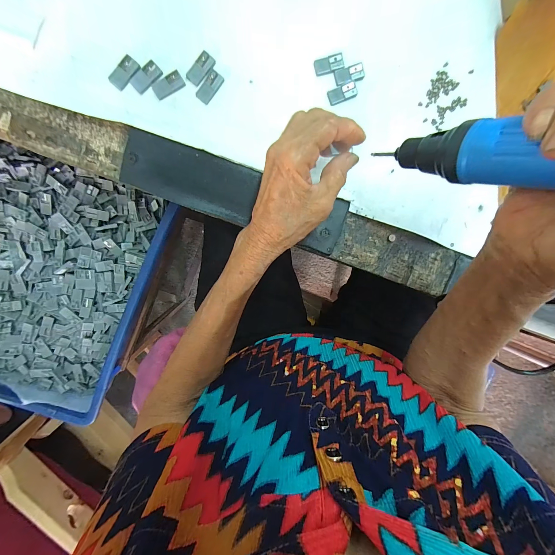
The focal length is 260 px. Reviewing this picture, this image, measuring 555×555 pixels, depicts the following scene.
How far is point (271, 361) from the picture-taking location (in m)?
0.280

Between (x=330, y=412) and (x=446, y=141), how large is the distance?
0.224m

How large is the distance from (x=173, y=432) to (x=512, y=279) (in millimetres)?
265

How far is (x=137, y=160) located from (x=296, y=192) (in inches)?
6.03

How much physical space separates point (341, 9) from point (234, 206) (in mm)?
204

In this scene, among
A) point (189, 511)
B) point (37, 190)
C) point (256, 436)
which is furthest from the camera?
point (37, 190)

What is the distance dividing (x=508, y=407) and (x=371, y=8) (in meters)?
1.548

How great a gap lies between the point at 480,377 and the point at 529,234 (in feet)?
0.451

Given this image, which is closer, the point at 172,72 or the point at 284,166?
the point at 284,166

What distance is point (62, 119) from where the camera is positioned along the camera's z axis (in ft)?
0.762

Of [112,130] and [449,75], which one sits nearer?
[112,130]

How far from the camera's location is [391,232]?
0.278 m

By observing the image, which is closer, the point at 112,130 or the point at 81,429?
the point at 112,130

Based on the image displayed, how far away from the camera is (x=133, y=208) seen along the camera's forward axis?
360mm

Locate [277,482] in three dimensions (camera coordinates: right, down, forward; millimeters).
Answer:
(0, 137, 172)

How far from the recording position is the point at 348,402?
0.232 m

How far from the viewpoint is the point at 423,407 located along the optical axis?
23.6 cm

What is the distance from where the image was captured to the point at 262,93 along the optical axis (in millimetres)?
246

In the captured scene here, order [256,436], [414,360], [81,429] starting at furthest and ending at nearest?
[81,429], [414,360], [256,436]

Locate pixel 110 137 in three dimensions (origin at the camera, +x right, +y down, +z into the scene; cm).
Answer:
(-15.4, -13.0, 23.8)

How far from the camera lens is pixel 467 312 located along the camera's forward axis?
0.193 m

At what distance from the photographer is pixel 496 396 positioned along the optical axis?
1.128 m

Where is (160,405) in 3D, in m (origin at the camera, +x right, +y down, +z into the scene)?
(-0.109, 0.119, 0.241)
